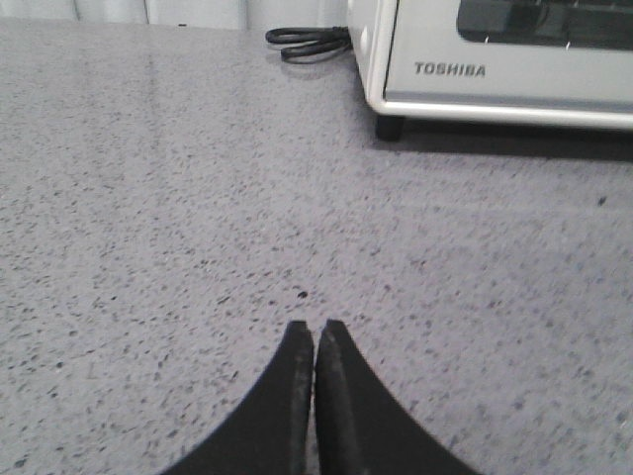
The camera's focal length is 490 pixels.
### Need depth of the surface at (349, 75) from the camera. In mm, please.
447 millimeters

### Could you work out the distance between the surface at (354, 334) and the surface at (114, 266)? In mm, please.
109 millimeters

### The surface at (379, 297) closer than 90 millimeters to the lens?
no

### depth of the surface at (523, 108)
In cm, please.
28.4 centimeters

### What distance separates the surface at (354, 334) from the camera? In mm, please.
188 millimeters

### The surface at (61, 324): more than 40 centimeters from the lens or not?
no

